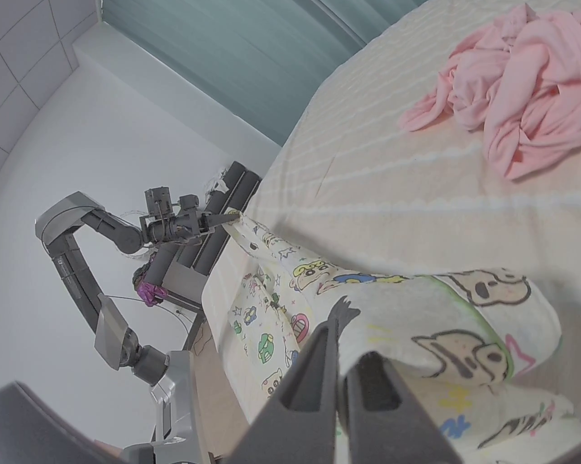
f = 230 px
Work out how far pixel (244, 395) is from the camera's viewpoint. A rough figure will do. approx. 39 centimetres
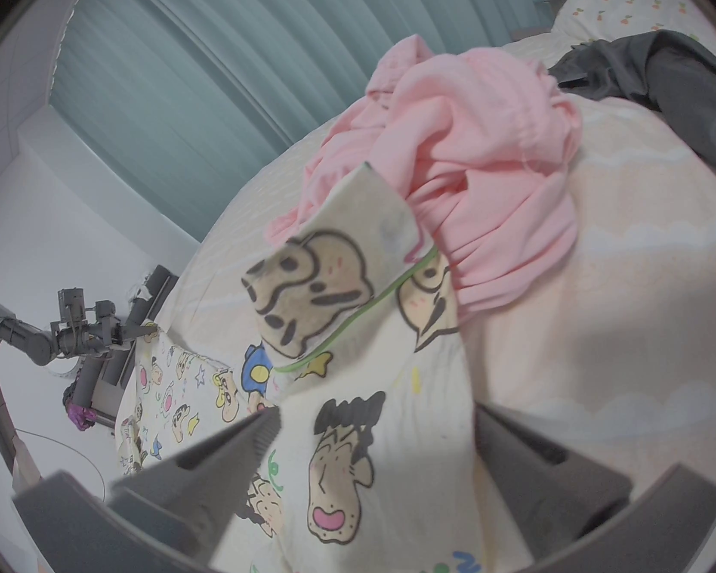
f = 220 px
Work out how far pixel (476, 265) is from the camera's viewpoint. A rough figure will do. approx. 7 centimetres
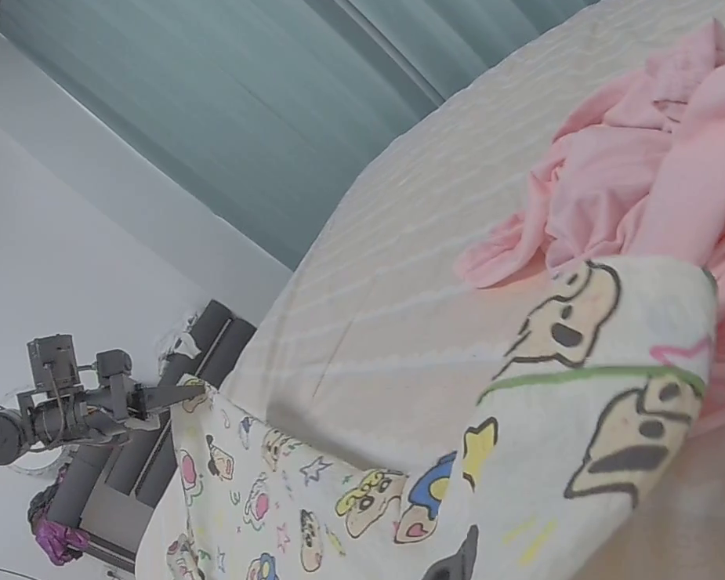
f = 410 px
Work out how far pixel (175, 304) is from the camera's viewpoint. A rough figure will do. approx. 245 centimetres
